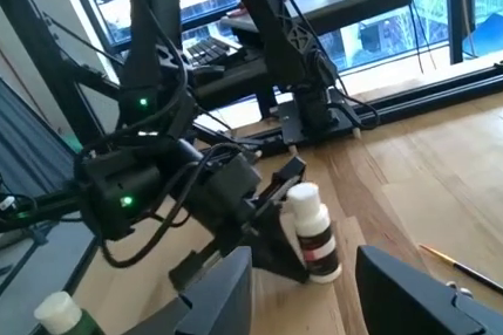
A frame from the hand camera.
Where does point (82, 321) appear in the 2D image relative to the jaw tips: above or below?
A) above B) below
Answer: B)
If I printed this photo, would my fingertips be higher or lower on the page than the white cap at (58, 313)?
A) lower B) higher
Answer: B)
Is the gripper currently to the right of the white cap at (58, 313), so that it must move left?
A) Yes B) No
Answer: A)
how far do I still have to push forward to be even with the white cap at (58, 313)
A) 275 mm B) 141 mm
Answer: B)
